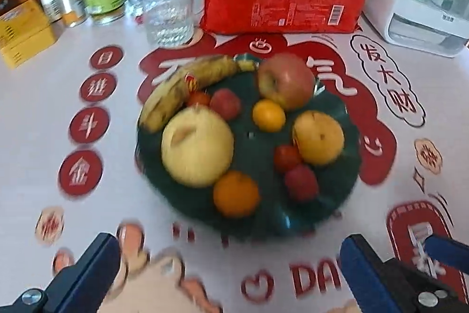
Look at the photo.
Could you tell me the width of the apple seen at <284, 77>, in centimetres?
6.8 centimetres
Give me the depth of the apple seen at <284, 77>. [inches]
11.9 inches
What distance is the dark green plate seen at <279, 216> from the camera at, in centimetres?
25.9 centimetres
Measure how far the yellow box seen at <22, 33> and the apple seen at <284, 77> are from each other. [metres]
0.436 metres
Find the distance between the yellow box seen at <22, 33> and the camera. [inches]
14.6 inches
